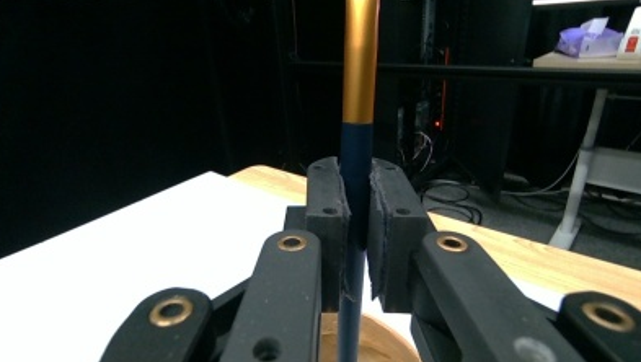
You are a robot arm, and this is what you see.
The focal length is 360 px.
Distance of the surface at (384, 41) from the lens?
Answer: ~1.48 m.
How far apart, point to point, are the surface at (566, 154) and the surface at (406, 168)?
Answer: ~0.71 m.
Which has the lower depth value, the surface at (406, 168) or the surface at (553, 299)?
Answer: The surface at (553, 299).
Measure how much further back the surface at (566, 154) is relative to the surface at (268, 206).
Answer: ~1.06 m.
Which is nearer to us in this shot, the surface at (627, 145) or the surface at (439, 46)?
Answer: The surface at (627, 145).
